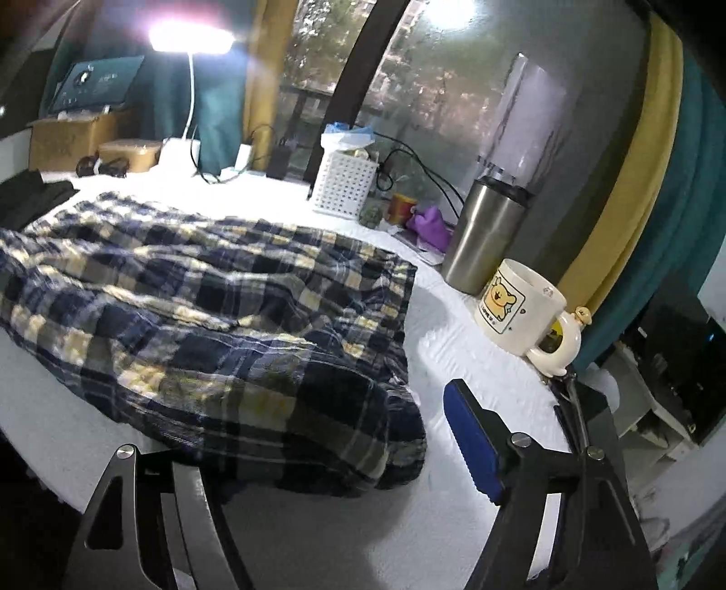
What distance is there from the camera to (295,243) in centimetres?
27.8

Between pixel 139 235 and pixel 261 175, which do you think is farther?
pixel 261 175

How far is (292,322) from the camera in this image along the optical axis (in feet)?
0.57

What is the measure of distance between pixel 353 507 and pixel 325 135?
0.50m

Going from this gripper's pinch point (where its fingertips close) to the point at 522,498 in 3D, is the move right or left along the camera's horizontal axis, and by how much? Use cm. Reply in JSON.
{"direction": "right", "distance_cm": 4.1}

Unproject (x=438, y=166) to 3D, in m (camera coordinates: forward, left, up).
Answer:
(0.535, -0.170, 0.316)

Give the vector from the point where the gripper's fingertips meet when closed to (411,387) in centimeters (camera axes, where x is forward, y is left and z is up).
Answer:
(6.7, -3.6, -1.8)

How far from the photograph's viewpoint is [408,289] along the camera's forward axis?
0.875 ft

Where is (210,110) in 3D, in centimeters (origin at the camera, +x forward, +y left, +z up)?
(37.4, 28.4, 38.4)

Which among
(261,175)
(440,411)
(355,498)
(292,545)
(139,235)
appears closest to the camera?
(292,545)

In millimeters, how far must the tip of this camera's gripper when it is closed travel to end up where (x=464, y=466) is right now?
94

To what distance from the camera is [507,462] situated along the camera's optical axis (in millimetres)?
66

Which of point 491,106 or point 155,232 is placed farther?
point 491,106

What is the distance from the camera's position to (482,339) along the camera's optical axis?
0.926 feet

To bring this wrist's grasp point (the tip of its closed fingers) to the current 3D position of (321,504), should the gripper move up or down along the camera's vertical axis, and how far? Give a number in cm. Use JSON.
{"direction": "down", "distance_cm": 5.6}

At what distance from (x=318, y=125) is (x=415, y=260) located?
0.37 m

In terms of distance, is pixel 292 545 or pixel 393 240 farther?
pixel 393 240

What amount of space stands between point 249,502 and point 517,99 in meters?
0.77

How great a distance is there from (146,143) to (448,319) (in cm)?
66.6

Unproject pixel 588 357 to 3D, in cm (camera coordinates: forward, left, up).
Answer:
(56.8, -62.1, -12.3)

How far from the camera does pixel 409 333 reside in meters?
0.25

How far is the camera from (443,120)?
1.553 ft

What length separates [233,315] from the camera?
160 mm

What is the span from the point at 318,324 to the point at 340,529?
0.13 m

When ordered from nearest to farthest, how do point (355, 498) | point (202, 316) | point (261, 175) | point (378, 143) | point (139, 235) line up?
point (355, 498) < point (202, 316) < point (139, 235) < point (378, 143) < point (261, 175)

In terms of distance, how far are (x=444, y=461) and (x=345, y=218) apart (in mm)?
419

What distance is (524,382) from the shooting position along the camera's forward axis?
0.24 m
